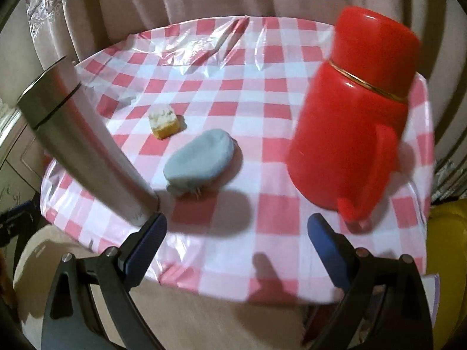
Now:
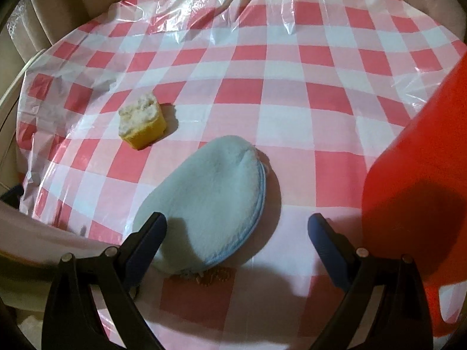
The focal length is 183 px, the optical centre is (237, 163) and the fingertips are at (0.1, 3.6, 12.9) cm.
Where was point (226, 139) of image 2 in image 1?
[214, 130]
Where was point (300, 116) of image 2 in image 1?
[257, 121]
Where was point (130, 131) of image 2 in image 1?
[158, 126]
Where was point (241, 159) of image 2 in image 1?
[222, 137]
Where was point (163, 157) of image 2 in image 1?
[178, 142]
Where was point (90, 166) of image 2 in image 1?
[123, 150]
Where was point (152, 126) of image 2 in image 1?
[173, 125]
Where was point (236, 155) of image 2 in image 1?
[220, 135]
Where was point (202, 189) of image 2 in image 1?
[201, 150]
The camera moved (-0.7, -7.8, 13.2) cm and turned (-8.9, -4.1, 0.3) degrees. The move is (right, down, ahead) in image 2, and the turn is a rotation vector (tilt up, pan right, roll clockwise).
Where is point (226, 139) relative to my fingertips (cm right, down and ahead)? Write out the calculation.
Match in image 1: (214, 130)
Lens distortion: small
Corrected for the turn = (214, 130) rotated by (8.9, 4.1, -0.3) degrees = (226, 100)
Parallax in y = 100 - 139 = -39 px
Pixels from centre = 100 - 163 = -63 px
Depth = (focal length * move down - pixels from centre * move ahead) / parallax = (183 * (-7.8) - (-63) * 13.2) / (-39) = (-1427.4 - (-831.6)) / (-39) = -595.8 / (-39) = 15.3 cm
Right of the camera = (x - centre x) * depth / focal length = (226 - 237) * 15.3 / 183 = -0.9 cm
Down from the camera = (y - centre y) * depth / focal length = (139 - 163) * 15.3 / 183 = -2.0 cm
From the fingertips = (right, down, depth) - fingertips = (-0.9, -2.0, 15.3) - (0.1, 3.6, 12.9) = (-1.0, -5.6, 2.4) cm
Between the fingers? no
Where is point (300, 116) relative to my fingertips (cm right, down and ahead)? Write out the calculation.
Match in image 1: (257, 121)
Lens distortion: too large to triangulate
Depth by eye ~ 17.9 cm
Right of the camera ~ 6.6 cm
Down from the camera ~ -5.0 cm
From the fingertips = (right, down, depth) - fingertips = (6.6, -5.0, 17.9) - (0.1, 3.6, 12.9) = (6.5, -8.6, 5.0) cm
Between the fingers? no
